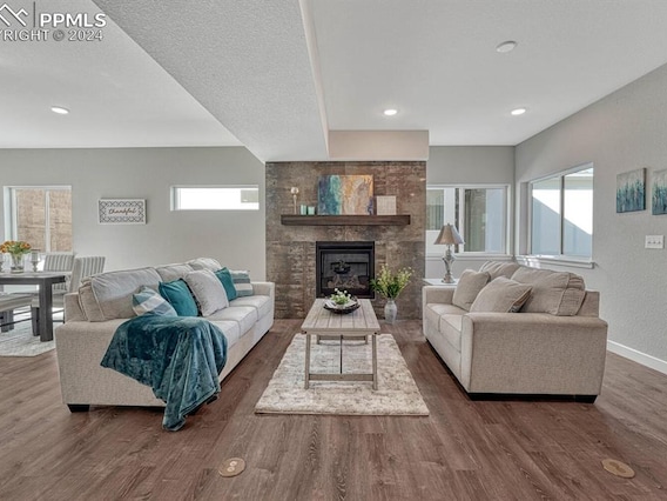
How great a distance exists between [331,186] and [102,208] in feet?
13.4

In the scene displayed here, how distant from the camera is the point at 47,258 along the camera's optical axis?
17.9ft

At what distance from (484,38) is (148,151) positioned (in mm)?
5565

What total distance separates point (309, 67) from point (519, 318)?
7.63 feet

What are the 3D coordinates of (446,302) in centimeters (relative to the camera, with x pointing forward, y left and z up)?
(411, -129, -60)

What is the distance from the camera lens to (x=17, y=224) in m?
6.48

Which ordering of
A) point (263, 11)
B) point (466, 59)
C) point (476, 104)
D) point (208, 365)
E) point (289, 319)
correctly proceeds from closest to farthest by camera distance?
point (263, 11) < point (208, 365) < point (466, 59) < point (476, 104) < point (289, 319)

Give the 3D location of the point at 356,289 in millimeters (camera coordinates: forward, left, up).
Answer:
(5589, -355, -612)

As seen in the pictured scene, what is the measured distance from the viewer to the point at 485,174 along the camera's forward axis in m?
6.13

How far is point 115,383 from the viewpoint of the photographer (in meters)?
2.47

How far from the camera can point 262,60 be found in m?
2.37

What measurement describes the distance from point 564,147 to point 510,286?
291 cm

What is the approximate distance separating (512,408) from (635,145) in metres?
2.94

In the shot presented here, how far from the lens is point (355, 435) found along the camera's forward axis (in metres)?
2.17

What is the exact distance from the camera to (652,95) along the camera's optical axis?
3.34 metres

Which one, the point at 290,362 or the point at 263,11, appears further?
the point at 290,362

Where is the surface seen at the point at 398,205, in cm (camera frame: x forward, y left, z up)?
(548, -99, 69)

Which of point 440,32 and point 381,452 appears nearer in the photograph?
point 381,452

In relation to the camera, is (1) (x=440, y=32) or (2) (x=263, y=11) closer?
(2) (x=263, y=11)

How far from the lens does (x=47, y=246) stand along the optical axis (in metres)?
6.45

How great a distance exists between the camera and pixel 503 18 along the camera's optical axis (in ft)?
8.25

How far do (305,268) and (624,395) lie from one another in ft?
13.0

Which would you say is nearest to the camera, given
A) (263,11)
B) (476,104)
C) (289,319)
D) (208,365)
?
(263,11)
